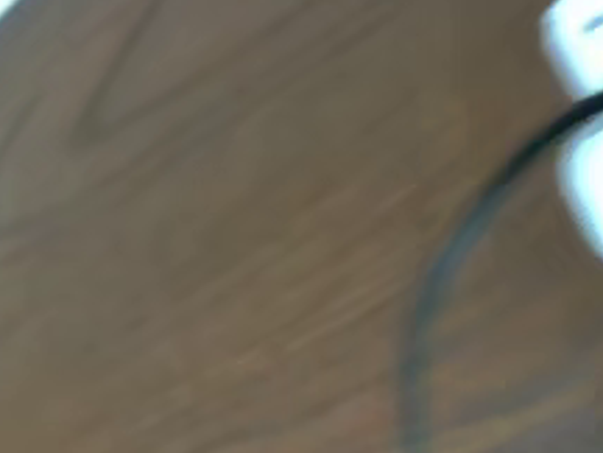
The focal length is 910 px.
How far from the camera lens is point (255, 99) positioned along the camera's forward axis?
0.443 metres

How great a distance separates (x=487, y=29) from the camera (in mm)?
384

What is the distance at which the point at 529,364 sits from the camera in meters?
0.358

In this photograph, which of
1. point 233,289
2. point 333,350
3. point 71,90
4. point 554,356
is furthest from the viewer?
point 71,90

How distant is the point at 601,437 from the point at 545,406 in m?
0.023

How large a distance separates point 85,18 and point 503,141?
0.850 ft

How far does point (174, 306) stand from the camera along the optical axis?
458mm

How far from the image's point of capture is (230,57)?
1.492 feet

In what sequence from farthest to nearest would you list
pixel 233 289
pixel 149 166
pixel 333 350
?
pixel 149 166, pixel 233 289, pixel 333 350

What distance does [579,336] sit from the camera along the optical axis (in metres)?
0.349

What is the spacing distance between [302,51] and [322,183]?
0.063 metres

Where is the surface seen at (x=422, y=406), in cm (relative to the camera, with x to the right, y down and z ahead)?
(5.0, 7.6, 38.0)

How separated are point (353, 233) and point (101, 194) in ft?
0.525

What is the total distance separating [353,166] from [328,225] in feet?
0.093

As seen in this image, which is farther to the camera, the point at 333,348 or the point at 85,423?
the point at 85,423

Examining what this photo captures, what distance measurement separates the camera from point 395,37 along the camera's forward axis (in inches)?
15.99

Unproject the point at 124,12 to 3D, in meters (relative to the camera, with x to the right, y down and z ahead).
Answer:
(-0.097, -0.114, 0.498)

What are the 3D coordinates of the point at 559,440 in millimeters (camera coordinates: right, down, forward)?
(98, 82, 348)

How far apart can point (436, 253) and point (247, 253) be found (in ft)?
0.322

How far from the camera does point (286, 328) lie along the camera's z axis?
16.56 inches

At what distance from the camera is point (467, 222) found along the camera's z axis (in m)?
0.379

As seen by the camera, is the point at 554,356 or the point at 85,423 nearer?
the point at 554,356

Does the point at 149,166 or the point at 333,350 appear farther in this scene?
the point at 149,166
